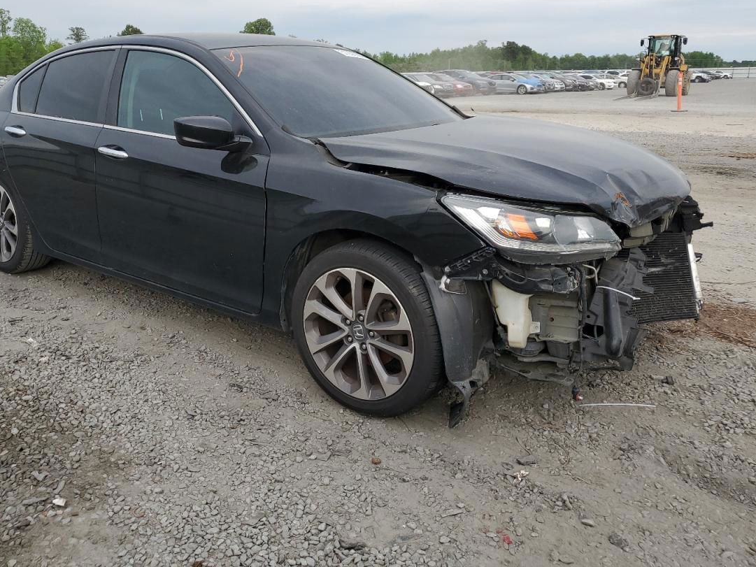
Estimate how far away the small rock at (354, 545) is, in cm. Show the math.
Edge pixels: (338, 543), (366, 546)
Physical size ≈ 9.2 cm
Size in the image = √((366 - 338)² + (546 - 543)²) = 28 px
Focal length ≈ 710 px
Distance = focal length · physical size / size in the image = 710 · 9.2 / 28 = 233.3 cm
